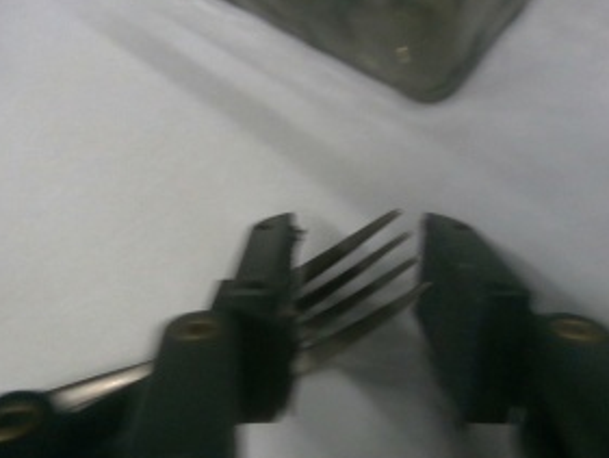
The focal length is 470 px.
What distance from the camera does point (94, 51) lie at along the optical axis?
6.81 inches

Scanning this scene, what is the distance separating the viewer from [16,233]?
0.150m

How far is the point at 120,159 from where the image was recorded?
15.0 cm

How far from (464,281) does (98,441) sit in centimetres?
5.7

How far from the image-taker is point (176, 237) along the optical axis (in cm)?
13.4

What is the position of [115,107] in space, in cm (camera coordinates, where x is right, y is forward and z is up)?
(-6.3, 15.9, 4.1)

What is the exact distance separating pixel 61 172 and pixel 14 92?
0.160 feet

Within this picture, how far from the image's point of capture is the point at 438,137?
124 millimetres

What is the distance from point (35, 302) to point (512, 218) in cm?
13.3

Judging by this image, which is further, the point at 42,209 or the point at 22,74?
the point at 22,74

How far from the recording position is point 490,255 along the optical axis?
7.9 centimetres

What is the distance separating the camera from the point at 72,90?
16.8 cm

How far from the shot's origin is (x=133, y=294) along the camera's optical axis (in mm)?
131

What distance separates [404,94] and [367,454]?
0.296 feet

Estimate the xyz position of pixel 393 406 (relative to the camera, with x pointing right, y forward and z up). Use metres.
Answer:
(0.020, 0.103, -0.039)

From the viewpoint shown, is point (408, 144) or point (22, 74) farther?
point (22, 74)

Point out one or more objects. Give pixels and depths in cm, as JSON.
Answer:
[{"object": "fork", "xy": [337, 283], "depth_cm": 11.7}]
